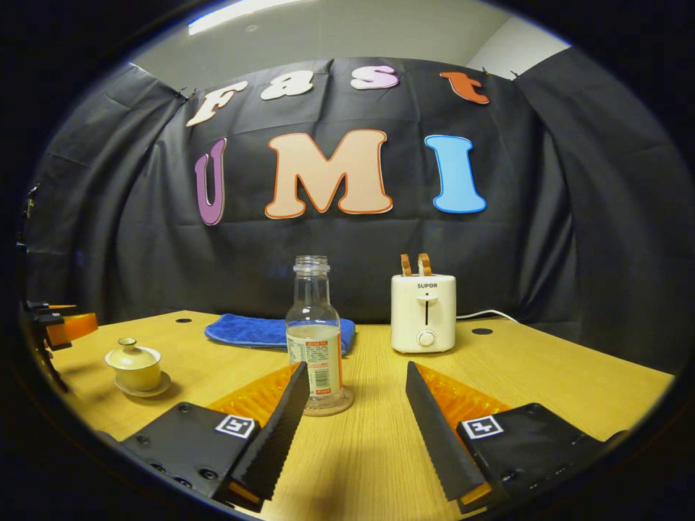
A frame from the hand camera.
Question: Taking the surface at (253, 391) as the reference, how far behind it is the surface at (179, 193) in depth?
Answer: 63.5cm, approximately.

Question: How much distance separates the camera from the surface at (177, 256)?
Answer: Somewhere near 73.2cm.

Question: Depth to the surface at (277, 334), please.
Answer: Close to 45.1cm.

